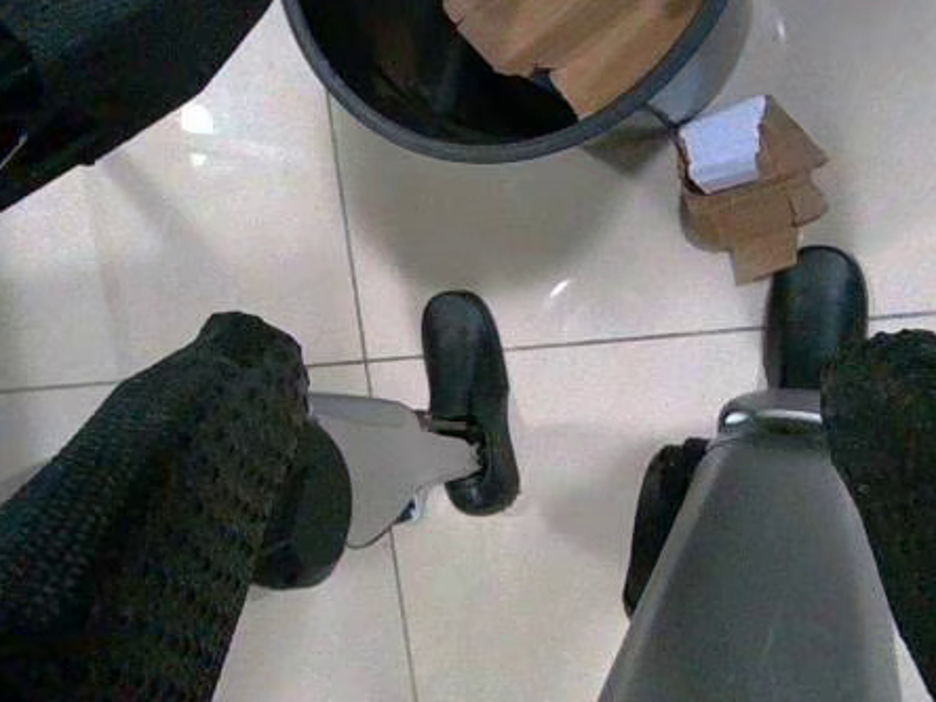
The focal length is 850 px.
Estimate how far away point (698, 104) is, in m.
0.593
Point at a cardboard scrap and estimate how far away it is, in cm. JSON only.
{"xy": [755, 222], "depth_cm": 60.2}
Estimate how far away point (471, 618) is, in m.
0.736
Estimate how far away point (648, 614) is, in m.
0.181
